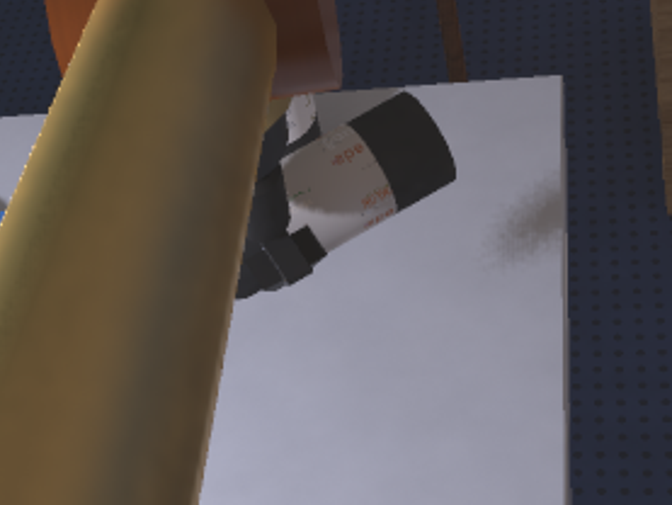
### From this vantage point, how far off is the spot at pixel (292, 144) in centimeters? Round it. Number only.
116

### What is the depth value of the spot at pixel (156, 292) in centimeters? Round it. Number only.
41

### the spot at pixel (328, 227) further than 170 cm from cam
Write 1 for yes and 0 for no.
0

